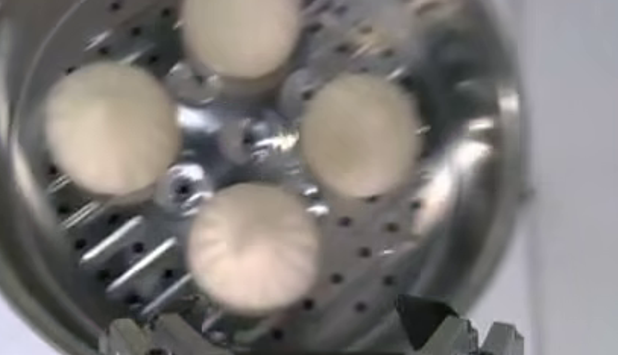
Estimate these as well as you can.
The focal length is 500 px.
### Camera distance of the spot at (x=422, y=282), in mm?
312

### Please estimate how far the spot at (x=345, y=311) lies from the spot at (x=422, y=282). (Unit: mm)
51

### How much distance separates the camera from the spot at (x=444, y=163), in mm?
336

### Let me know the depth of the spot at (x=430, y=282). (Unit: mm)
301

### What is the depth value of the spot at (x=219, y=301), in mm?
264

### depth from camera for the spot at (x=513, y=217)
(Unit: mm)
263

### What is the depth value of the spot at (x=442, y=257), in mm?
300

